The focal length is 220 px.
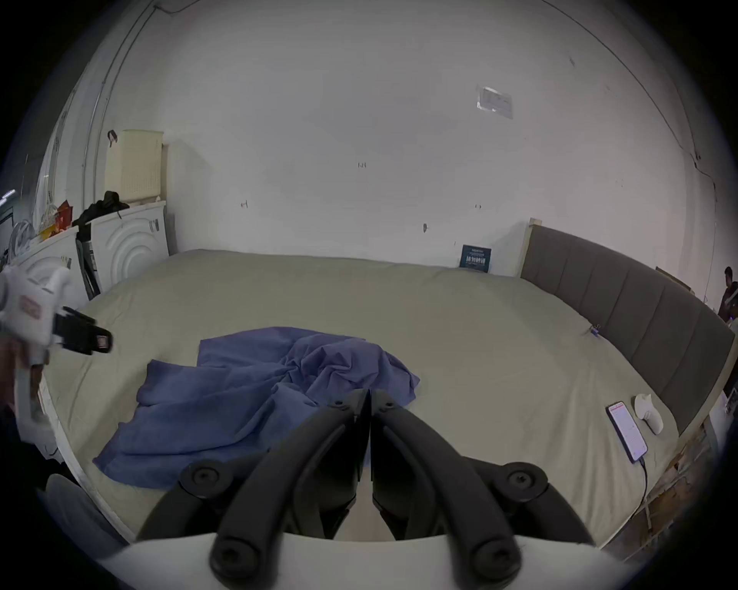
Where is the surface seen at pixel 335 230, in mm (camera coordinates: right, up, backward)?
(-170, 328, -1056)

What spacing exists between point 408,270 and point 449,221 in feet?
1.20

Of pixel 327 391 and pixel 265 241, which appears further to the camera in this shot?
pixel 265 241

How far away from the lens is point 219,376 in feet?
0.90

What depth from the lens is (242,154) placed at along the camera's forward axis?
2.921 feet

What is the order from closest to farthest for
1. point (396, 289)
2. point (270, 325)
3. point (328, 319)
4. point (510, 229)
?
1. point (270, 325)
2. point (328, 319)
3. point (396, 289)
4. point (510, 229)

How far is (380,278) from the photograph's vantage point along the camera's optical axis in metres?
0.81

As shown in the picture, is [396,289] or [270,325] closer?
[270,325]

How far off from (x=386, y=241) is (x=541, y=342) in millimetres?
822

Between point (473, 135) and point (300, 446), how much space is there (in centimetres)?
126.9

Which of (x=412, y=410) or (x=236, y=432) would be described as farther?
(x=412, y=410)

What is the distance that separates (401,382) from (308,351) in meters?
0.15

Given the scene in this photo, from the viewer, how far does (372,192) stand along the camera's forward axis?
97.6 cm

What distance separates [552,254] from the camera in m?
0.75

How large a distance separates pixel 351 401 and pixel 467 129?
1.24 m

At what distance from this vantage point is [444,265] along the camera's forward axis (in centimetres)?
110.9

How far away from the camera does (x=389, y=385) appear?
0.31 m

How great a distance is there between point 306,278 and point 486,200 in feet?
3.13

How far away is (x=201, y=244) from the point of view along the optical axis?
109.3 centimetres

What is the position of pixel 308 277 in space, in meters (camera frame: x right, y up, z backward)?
(-0.219, 0.065, -0.767)

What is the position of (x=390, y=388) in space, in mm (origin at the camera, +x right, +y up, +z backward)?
(32, -141, -309)

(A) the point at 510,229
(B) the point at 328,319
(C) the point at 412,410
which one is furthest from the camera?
(A) the point at 510,229

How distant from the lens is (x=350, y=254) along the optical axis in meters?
1.10
